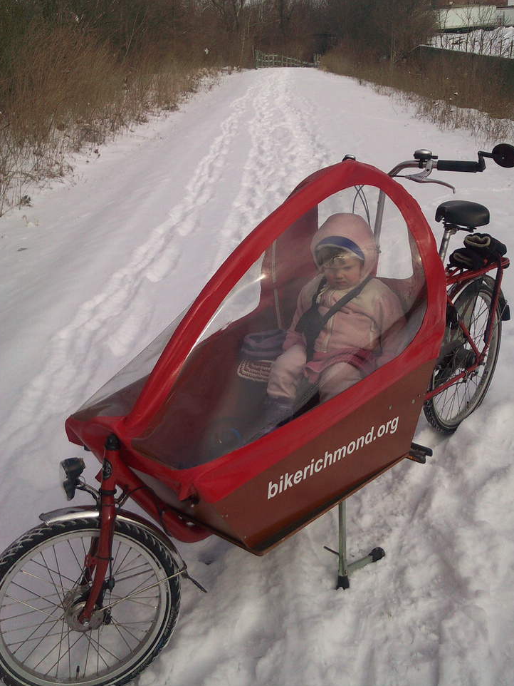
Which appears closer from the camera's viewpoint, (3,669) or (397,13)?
(3,669)

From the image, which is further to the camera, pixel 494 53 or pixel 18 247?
pixel 494 53

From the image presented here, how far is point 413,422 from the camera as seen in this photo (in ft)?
7.02

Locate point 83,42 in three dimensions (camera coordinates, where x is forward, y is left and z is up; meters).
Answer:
(9.72, 3.17, 5.48)

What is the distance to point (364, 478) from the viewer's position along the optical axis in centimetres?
202

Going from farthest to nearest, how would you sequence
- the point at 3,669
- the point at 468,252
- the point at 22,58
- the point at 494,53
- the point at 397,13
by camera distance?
the point at 397,13, the point at 494,53, the point at 22,58, the point at 468,252, the point at 3,669

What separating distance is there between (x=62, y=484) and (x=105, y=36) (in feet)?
43.1

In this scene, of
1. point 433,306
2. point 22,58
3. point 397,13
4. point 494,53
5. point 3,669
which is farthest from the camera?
point 397,13

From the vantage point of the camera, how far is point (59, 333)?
12.6ft

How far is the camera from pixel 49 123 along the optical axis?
8236 mm

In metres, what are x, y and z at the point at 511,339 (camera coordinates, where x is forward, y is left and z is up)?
(3.37, -1.61, 0.02)

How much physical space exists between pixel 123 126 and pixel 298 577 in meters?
11.0

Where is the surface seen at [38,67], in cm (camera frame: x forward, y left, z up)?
(774, 317, 400)

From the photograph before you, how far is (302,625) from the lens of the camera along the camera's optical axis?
1895 millimetres

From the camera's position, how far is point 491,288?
2762 millimetres

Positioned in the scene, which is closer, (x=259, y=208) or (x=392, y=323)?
(x=392, y=323)

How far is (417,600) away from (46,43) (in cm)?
924

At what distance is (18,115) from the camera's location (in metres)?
7.42

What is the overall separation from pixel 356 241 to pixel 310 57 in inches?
2160

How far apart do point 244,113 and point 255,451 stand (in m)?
13.3

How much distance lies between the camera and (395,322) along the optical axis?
1.97 metres

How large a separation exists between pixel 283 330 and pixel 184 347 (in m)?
0.47

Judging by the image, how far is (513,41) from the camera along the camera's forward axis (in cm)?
974
